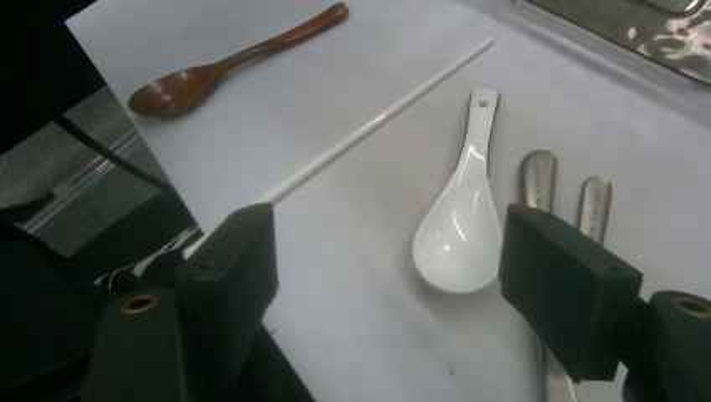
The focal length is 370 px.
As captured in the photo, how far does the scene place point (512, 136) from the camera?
21.4cm

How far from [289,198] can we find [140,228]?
24.1 cm

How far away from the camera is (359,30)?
0.915 feet

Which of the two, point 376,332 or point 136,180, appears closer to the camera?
point 376,332

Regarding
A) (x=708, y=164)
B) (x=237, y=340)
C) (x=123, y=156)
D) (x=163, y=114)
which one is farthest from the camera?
(x=123, y=156)

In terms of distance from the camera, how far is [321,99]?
258 mm

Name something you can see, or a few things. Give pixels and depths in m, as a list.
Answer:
- white ceramic spoon (460,220): 0.189 m
- brown wooden spoon (227,62): 0.283 m

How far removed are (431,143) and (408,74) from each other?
0.059 m

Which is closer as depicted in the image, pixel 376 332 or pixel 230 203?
pixel 376 332

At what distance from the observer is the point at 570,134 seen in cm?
20.7

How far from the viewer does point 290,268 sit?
8.21 inches

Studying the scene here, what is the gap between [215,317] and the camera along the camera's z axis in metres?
0.068

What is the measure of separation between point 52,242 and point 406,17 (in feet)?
4.292

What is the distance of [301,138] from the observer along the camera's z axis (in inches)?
9.73

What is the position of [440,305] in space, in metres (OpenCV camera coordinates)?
(0.043, 0.053, 0.183)

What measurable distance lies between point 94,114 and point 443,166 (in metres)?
1.483

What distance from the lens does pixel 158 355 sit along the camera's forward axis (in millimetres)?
55

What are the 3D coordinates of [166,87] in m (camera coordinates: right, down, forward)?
(-0.142, -0.085, 0.273)
